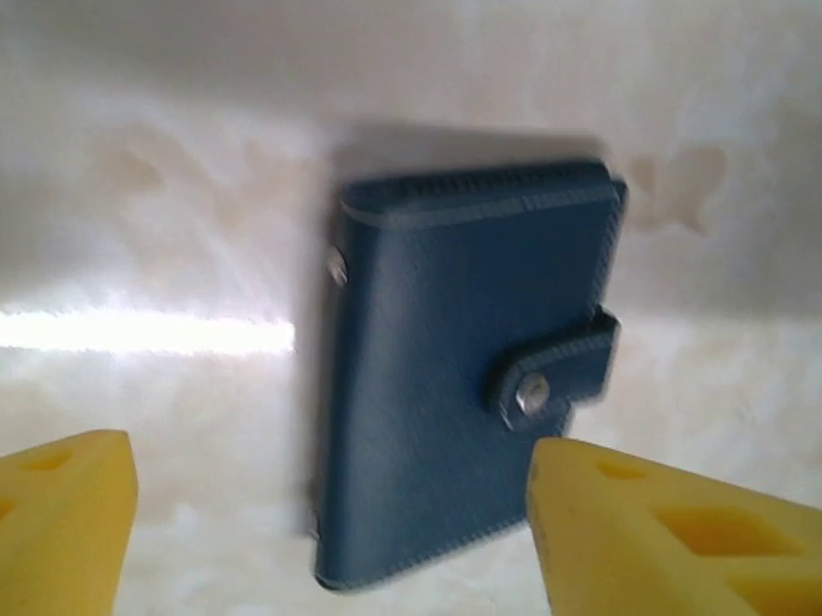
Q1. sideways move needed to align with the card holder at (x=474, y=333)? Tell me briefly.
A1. 1.2 in right.

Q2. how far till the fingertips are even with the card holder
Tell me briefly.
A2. Close to 2.0 in.

